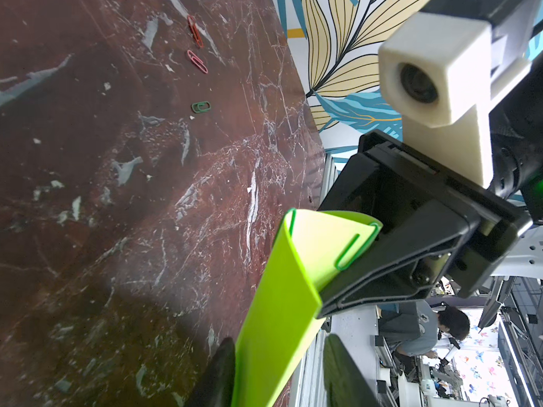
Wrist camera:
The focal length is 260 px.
The lime green document at 341,236 is fixed in place; which horizontal direction should the green paperclip at 200,107 be shifted to reach it?
Answer: Right
camera-relative depth of the green paperclip at 200,107 versus the lime green document at 341,236: closer or farther?
Answer: Farther
Vertically in the image, from the lime green document at 341,236 to the green paperclip at 200,107: up or down?
Answer: Up
